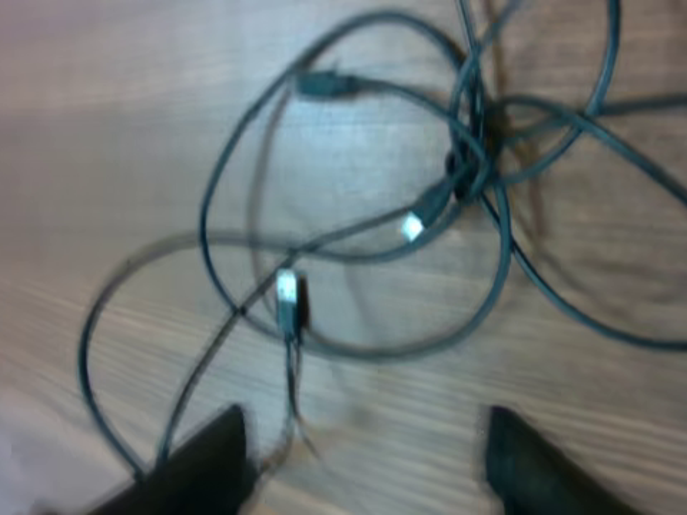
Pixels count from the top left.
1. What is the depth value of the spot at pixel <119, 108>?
roughly 290 millimeters
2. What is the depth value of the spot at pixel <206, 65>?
roughly 249 millimeters
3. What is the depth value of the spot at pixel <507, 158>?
roughly 178 millimeters
